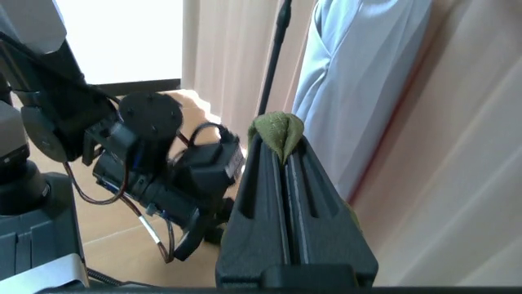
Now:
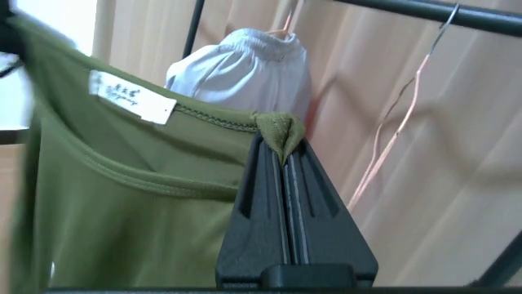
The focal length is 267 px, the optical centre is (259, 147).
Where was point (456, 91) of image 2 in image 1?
out of view
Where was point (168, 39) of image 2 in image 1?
out of view
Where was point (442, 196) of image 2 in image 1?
out of view
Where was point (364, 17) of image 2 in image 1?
out of view
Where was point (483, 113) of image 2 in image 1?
out of view
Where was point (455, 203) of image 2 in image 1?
out of view
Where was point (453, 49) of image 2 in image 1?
out of view
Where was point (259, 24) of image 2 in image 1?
out of view
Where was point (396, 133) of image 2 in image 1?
out of view
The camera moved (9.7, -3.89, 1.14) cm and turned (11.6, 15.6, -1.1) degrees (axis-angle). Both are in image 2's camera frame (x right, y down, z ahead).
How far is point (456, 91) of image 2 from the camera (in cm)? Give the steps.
Same point in image 1: out of view, so can't triangulate
Depth ≈ 46.4 cm
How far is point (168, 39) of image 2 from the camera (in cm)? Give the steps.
Same point in image 1: out of view, so can't triangulate
Depth ≈ 95.2 cm
